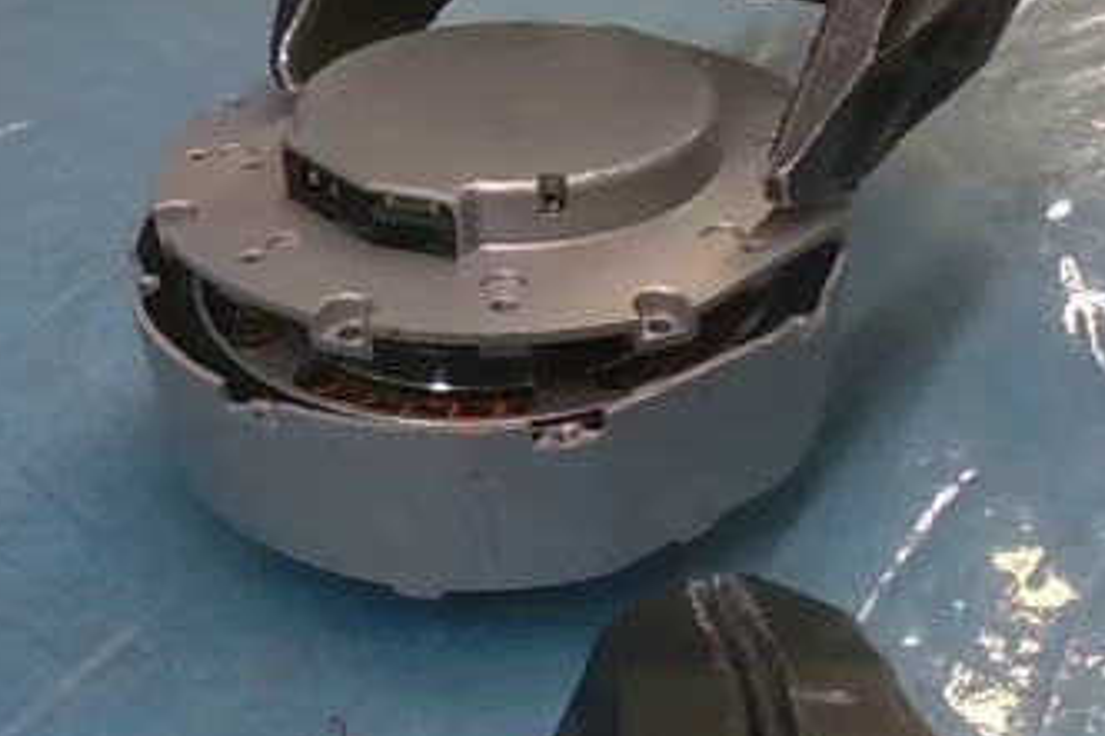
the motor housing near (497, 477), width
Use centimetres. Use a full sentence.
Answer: The motor housing near (497, 477) is approximately 8.9 centimetres in width.
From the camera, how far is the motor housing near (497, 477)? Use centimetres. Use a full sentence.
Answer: The motor housing near (497, 477) sits 14.9 centimetres from the camera.
